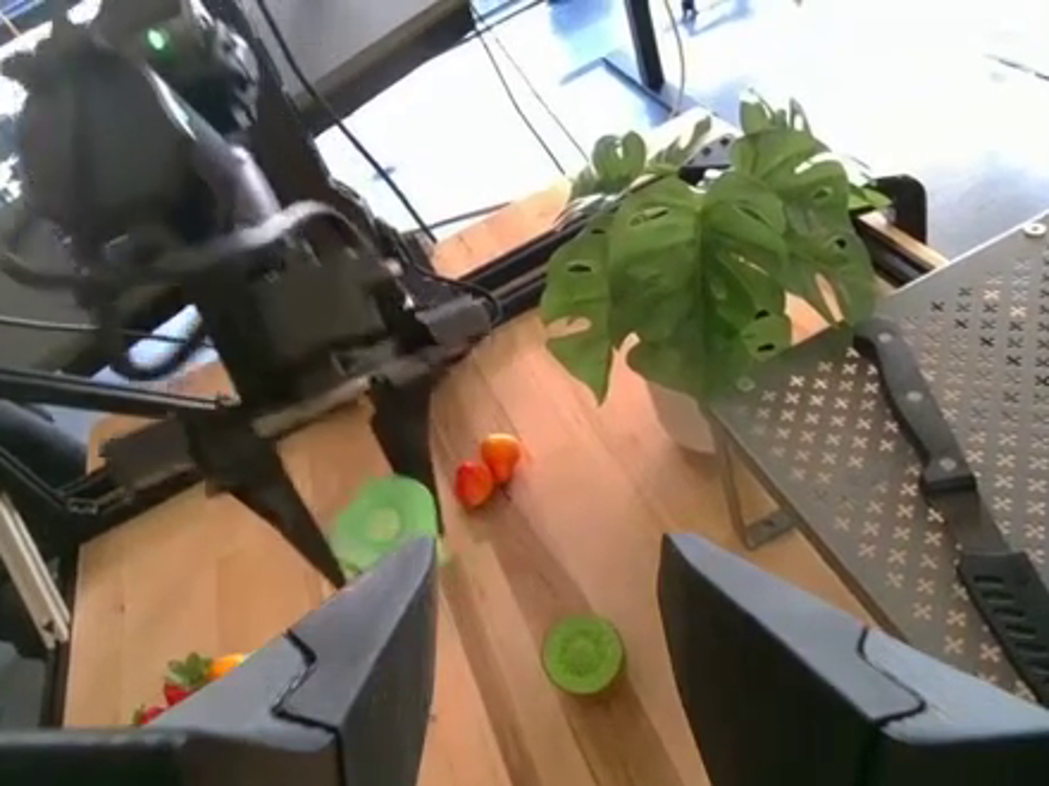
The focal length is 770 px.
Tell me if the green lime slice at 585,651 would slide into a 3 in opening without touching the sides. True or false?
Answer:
true
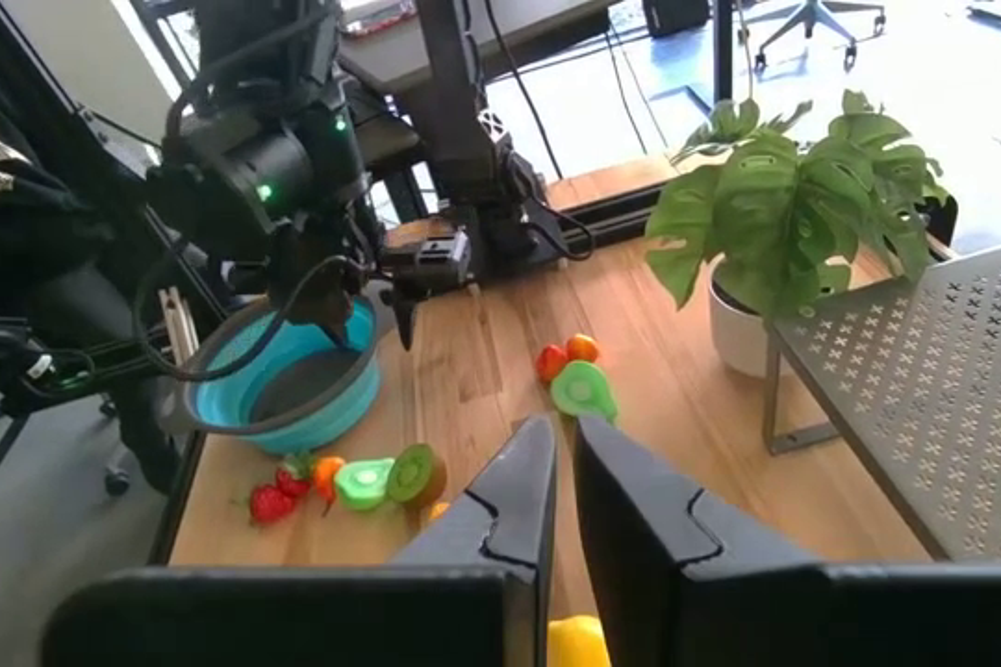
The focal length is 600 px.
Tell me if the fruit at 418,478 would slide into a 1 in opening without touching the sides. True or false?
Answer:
false
